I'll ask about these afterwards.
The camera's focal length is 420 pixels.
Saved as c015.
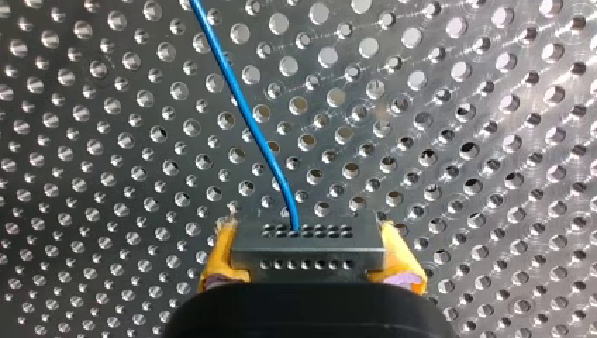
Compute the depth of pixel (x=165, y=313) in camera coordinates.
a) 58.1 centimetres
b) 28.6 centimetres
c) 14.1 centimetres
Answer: b
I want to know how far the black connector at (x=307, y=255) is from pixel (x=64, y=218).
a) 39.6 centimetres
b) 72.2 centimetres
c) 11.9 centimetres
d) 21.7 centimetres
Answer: d
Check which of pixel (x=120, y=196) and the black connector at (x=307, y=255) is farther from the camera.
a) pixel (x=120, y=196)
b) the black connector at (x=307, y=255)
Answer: a
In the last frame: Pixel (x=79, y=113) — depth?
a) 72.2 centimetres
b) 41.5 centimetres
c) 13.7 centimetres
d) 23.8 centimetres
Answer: d
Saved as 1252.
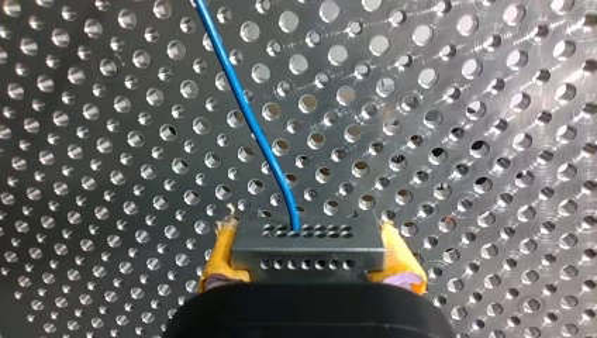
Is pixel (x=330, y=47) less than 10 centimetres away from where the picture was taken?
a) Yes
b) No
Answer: b
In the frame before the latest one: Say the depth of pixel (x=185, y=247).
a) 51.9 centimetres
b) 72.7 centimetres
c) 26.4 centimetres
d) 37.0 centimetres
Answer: c
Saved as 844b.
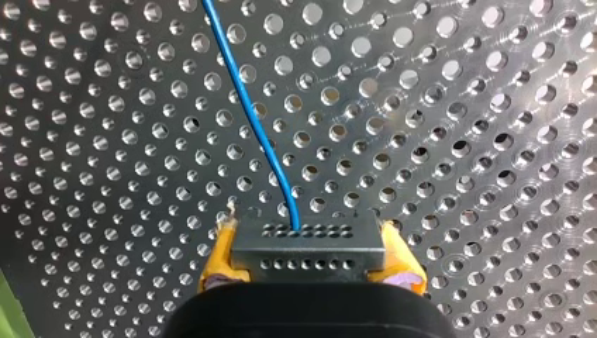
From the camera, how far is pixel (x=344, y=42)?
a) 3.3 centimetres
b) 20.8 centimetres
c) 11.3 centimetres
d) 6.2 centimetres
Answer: b
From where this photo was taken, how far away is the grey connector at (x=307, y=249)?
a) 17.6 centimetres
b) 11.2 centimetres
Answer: b
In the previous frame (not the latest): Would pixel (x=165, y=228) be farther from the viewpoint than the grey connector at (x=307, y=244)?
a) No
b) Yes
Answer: b
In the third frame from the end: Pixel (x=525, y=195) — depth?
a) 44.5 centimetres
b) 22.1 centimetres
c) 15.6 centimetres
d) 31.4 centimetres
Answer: b
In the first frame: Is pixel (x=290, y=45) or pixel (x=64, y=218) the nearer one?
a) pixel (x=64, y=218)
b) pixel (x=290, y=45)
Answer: b
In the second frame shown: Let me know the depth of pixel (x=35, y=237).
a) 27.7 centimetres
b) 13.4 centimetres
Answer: a
